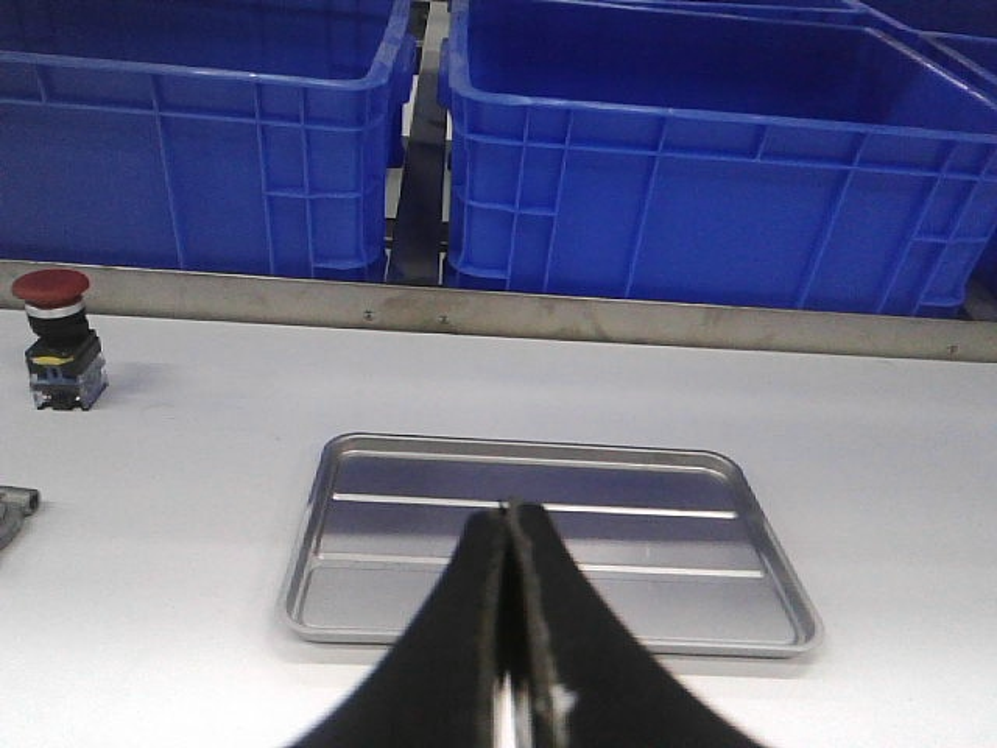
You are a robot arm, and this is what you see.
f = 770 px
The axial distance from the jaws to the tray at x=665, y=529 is 252 mm.
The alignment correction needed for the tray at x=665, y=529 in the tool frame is 86 mm to the right and 157 mm down.
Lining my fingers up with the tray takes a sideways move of 86 mm to the right.
